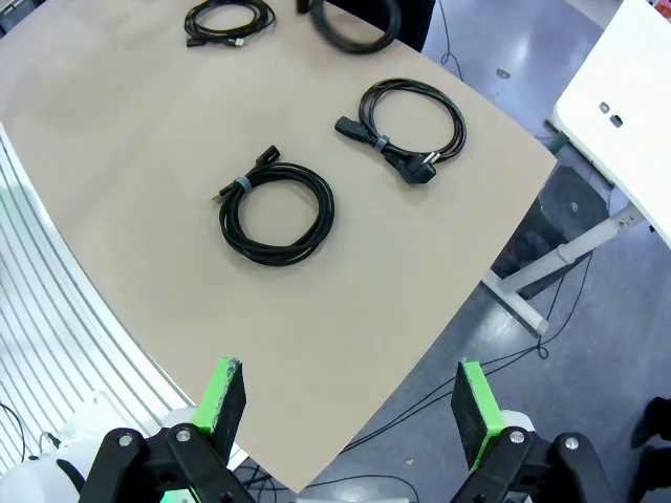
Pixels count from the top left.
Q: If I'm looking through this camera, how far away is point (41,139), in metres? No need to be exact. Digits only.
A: 0.47
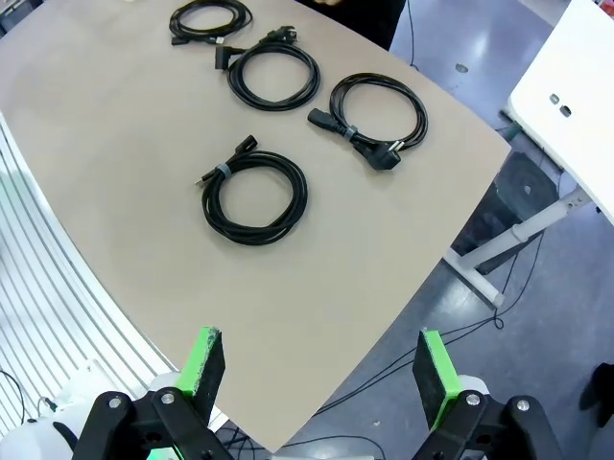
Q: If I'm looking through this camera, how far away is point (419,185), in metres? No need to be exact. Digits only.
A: 0.48
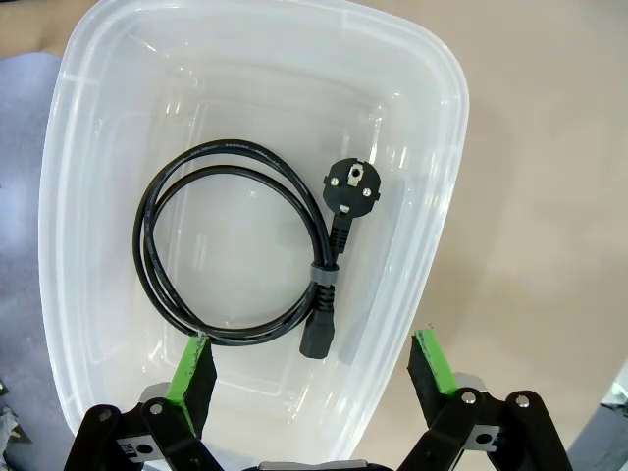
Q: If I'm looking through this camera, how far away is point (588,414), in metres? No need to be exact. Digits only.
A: 0.32
